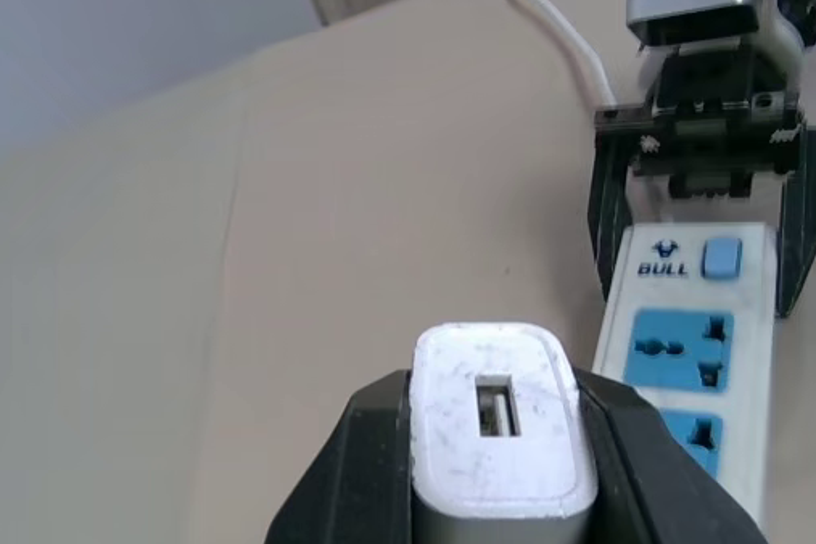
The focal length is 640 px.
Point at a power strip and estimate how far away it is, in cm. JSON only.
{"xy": [691, 301], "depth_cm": 21.8}
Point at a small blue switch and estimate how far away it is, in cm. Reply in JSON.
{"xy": [720, 264], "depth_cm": 21.9}
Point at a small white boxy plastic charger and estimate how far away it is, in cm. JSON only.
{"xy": [506, 477], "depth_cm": 7.3}
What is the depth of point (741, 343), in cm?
20.3
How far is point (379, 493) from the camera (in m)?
0.07
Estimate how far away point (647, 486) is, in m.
0.07
